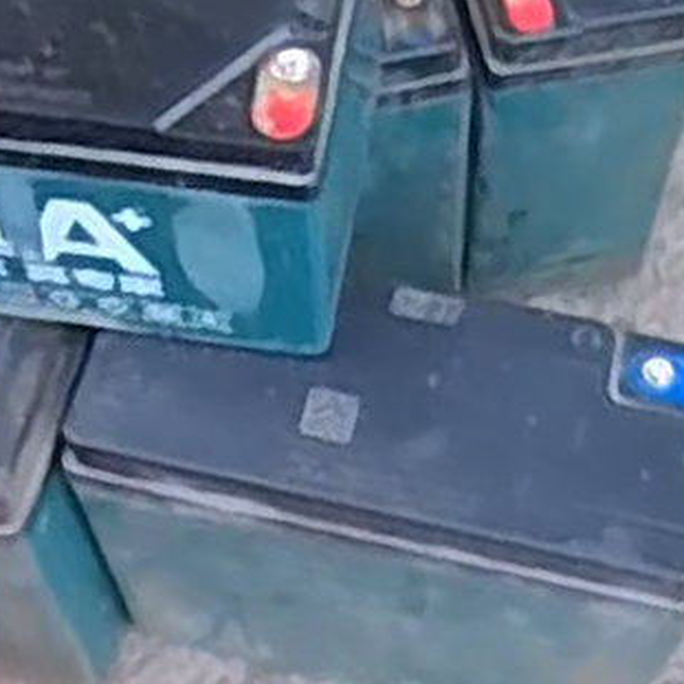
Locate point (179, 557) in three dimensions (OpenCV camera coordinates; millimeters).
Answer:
(-49, 65, 496)

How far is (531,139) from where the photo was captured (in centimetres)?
55.3

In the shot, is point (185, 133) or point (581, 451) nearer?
point (185, 133)

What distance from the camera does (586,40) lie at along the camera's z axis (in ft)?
1.688

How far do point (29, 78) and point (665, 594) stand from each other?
206 millimetres

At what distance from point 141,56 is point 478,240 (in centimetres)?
25.1

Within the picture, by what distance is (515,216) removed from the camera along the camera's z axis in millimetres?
593

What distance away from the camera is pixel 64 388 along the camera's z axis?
45.0 cm

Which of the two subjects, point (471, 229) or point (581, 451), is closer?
point (581, 451)

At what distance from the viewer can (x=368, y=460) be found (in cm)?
43.4

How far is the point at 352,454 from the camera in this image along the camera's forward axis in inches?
17.10

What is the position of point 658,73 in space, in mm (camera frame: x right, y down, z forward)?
(104, -88, 533)

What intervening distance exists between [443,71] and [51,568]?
193 millimetres

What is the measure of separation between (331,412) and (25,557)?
9.7 cm

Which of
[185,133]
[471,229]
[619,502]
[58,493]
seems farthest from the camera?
[471,229]

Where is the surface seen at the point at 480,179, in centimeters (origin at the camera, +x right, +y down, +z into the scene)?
(4.8, -5.7, 56.9)

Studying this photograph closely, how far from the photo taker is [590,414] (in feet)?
1.449

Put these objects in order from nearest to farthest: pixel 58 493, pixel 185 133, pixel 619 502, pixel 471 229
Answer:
pixel 185 133, pixel 619 502, pixel 58 493, pixel 471 229

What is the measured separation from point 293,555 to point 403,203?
0.488ft

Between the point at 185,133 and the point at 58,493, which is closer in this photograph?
the point at 185,133

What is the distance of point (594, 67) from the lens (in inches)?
20.58

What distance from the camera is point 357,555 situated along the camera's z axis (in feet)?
1.491

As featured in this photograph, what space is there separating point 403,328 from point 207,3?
0.378 ft
